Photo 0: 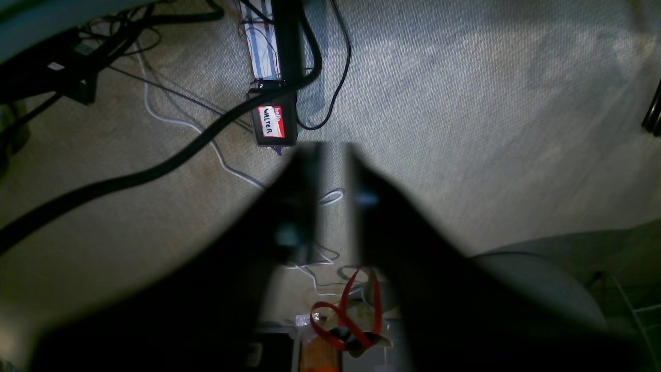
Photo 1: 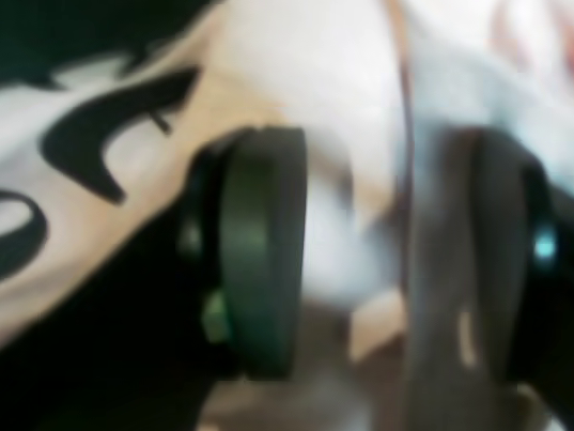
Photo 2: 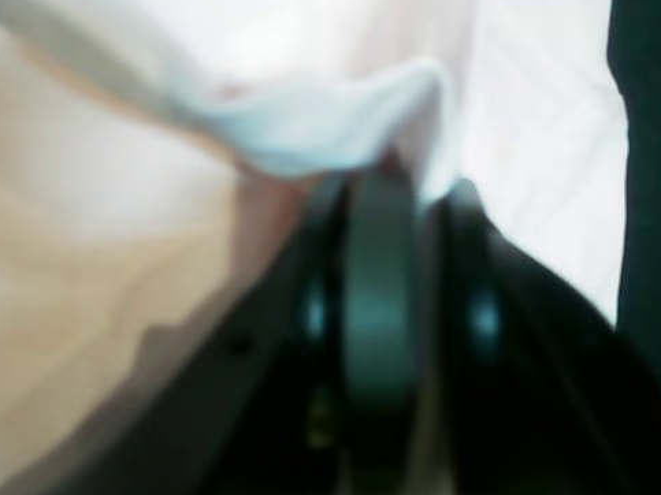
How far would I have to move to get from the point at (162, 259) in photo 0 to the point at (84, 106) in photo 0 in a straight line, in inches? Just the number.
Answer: 23.2
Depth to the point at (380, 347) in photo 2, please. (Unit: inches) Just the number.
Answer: 3.5
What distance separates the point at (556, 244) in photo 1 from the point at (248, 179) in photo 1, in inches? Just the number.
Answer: 1.7
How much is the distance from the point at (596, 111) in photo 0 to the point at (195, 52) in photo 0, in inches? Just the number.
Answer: 38.4
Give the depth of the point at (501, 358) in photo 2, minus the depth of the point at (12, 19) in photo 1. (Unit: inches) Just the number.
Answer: -2.6
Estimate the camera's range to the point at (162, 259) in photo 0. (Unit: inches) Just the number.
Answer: 41.1
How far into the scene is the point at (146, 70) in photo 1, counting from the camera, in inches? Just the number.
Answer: 5.7
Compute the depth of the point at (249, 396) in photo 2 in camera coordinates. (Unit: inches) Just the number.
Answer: 3.0
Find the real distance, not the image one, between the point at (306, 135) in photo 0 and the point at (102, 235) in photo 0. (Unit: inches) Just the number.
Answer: 32.0
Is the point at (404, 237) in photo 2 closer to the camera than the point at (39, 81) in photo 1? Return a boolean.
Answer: true
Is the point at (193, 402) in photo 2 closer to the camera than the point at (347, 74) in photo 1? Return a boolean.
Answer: true
